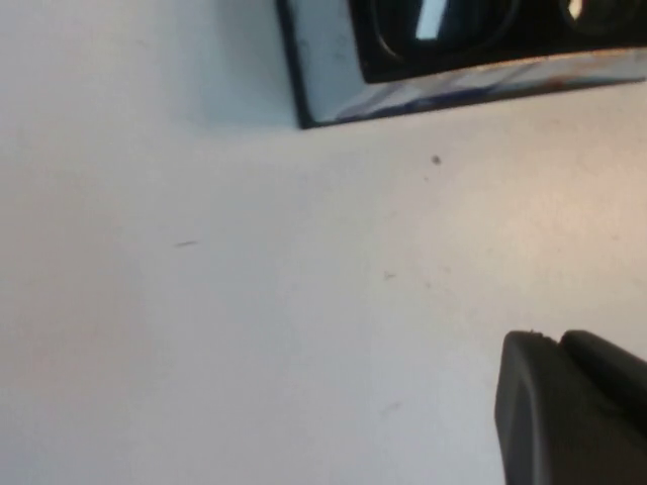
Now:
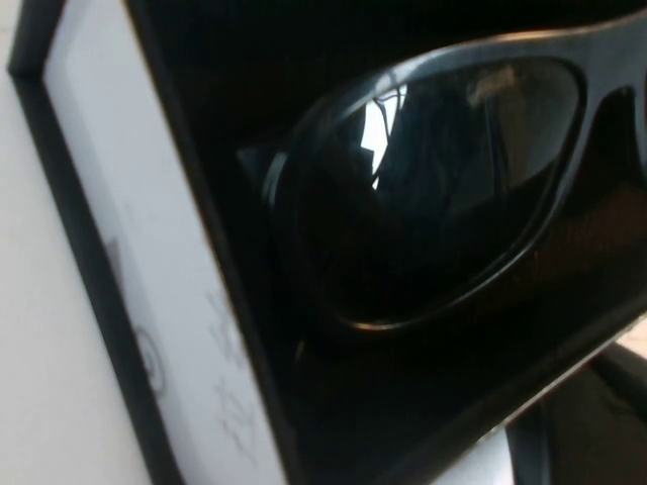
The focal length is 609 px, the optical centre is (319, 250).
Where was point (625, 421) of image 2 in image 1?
on the gripper
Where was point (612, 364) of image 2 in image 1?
on the gripper
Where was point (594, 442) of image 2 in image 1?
on the gripper
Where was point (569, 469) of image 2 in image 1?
on the gripper
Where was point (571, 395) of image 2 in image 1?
on the gripper
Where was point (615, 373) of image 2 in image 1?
on the gripper
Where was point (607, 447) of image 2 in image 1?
on the gripper
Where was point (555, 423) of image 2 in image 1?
on the gripper
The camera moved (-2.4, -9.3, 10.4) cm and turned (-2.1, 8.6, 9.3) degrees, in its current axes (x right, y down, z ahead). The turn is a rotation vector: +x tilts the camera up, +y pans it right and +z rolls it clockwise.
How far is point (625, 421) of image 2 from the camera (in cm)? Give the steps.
Same point in image 1: it moves with the camera, so can't triangulate
Estimated depth ≈ 8.2 cm
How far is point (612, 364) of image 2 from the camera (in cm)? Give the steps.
Same point in image 1: it moves with the camera, so can't triangulate
Estimated depth ≈ 9.4 cm
